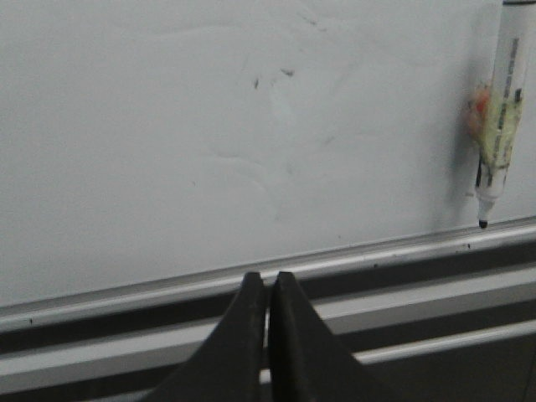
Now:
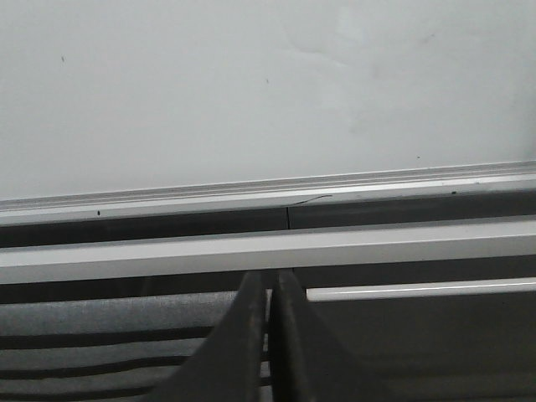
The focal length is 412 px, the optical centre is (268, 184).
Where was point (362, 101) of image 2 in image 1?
[281, 194]
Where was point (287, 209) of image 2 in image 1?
[226, 296]
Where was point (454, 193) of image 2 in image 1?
[375, 265]
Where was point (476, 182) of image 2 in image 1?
[394, 254]
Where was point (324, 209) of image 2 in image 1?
hidden
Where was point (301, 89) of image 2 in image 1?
[225, 188]
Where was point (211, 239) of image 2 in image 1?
[154, 334]
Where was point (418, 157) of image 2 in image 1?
[339, 237]
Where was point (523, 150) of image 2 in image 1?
[427, 223]
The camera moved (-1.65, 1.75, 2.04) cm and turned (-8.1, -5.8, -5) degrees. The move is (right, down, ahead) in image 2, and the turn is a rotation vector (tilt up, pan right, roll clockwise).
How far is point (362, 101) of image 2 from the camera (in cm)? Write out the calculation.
Match in image 1: (281, 194)
Lens distortion: small
With the camera's turn undone = (281, 194) rotated by (8.1, 5.8, 5) degrees = (325, 138)
Shift in x = 325 − 362 = -37 px
Pixels from centre = 325 − 268 = 57 px
Depth = (focal length × move right − pixels from centre × move ahead) ÷ shift = (412 × (-1.65) − 57 × 2.04) ÷ (-37) = (-679.8 − 116.28) ÷ (-37) = -796.08 ÷ (-37) = 21.5 cm
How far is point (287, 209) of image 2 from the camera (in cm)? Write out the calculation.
Match in image 1: (226, 296)
Lens distortion: small
With the camera's turn undone = (226, 296) rotated by (8.1, 5.8, 5) degrees = (262, 233)
Shift in x = 262 − 287 = -25 px
Pixels from centre = 262 − 268 = -6 px
Depth = (focal length × move right − pixels from centre × move ahead) ÷ shift = (412 × (-1.65) − (-6) × 2.04) ÷ (-25) = (-679.8 − (-12.24)) ÷ (-25) = -667.56 ÷ (-25) = 26.7 cm
